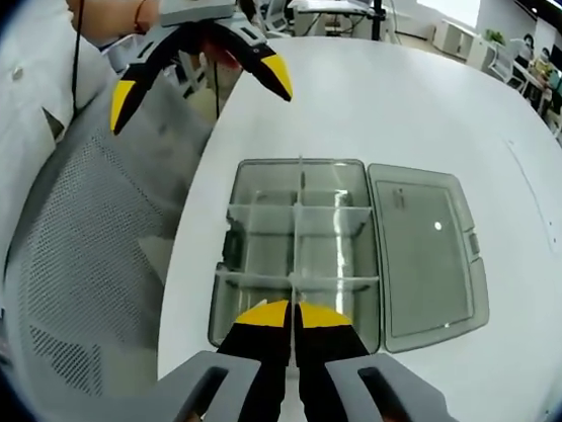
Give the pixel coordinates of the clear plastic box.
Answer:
(263,253)

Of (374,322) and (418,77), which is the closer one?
(374,322)

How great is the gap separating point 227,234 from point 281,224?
0.161 feet

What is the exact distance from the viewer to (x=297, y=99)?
0.322 meters

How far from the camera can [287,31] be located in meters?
2.151

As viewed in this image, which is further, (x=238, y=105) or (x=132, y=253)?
(x=238, y=105)

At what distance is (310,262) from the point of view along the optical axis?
0.189m

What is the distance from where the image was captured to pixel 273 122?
29.4cm

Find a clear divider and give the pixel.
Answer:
(298, 234)

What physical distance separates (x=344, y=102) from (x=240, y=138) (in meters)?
0.177

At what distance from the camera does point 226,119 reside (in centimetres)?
31.5

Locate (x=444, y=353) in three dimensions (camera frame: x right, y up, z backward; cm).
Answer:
(15.0, -13.7, -12.3)

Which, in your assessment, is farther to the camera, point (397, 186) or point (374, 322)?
point (397, 186)

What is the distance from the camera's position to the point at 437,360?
12.1cm

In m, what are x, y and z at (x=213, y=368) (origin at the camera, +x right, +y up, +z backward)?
(-0.022, -0.049, -0.051)

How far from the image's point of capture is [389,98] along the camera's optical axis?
1.008ft

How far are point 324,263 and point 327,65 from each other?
42.9 centimetres

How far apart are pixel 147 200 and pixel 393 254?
0.267 metres

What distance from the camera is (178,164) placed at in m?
0.264
